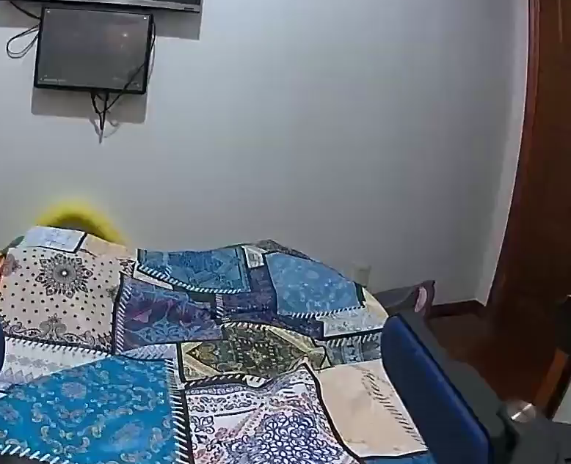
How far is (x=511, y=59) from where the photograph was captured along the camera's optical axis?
2083 mm

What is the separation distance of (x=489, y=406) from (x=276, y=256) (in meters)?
1.005

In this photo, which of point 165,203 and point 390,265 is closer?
point 165,203

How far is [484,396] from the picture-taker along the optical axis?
0.087 meters

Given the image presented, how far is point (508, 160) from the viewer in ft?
7.246

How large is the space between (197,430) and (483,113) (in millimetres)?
2115

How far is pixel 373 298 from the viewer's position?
1.019m

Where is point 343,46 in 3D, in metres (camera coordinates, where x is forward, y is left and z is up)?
(1.718, -0.257, 0.739)

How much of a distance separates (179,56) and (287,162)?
58.5 cm

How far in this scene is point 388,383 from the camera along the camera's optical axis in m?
0.604

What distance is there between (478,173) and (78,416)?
2180 millimetres

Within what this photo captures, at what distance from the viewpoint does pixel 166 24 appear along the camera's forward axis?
1.448 m

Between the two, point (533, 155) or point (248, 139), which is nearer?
point (248, 139)

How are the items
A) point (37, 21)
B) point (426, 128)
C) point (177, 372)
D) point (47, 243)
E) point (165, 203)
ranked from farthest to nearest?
point (426, 128) → point (165, 203) → point (37, 21) → point (47, 243) → point (177, 372)

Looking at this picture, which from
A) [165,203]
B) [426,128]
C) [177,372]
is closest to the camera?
[177,372]

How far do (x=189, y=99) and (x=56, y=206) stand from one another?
63.2 centimetres

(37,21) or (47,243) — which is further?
(37,21)

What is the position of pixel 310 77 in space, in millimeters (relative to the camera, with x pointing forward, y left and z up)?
(1704, -114, 601)

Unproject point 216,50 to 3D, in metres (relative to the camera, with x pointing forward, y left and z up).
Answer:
(1.542, 0.238, 0.661)

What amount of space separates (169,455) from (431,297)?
1.642m

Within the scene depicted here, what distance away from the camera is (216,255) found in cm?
108.8

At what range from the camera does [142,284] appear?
849mm

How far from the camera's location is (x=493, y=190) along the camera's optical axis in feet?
7.365
